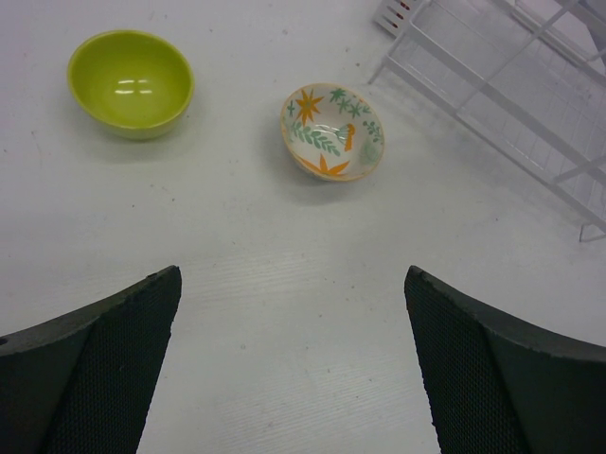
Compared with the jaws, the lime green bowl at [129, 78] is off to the left.
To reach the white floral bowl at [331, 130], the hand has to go right.
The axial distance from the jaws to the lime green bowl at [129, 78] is twelve inches.
